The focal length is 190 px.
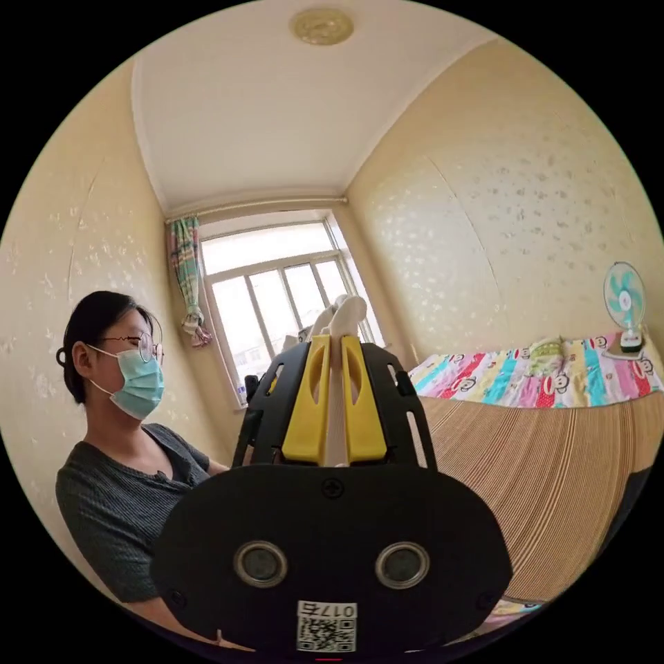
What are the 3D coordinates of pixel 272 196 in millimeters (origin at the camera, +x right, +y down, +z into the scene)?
(-740, -1744, 1953)

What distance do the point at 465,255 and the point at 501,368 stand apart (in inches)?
37.68

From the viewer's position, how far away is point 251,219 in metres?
1.967

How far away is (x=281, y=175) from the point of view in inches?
68.23

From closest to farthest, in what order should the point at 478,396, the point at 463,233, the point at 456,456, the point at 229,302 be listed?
the point at 456,456
the point at 478,396
the point at 463,233
the point at 229,302

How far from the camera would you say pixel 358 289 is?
7.891 feet

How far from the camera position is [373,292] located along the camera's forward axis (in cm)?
232.8

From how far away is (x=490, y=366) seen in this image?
3.817 feet

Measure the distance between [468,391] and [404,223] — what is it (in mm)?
1706

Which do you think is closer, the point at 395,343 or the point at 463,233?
the point at 463,233

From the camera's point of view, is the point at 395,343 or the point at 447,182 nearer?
the point at 447,182

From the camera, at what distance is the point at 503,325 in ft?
4.041

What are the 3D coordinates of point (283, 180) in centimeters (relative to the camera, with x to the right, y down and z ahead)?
(-57.9, -188.9, 182.4)

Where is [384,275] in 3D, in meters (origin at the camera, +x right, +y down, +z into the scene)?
(0.649, -0.790, 2.296)

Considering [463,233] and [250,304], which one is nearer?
[463,233]

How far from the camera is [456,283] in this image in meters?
1.525

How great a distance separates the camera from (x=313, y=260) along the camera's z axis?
2343mm

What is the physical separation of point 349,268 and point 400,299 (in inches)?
29.80

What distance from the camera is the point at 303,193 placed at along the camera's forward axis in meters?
2.087

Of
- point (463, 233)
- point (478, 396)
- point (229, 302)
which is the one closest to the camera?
point (478, 396)

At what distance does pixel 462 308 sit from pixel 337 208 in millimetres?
2015

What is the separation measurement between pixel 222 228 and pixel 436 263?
7.915 ft

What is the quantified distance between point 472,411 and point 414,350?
144.8 centimetres
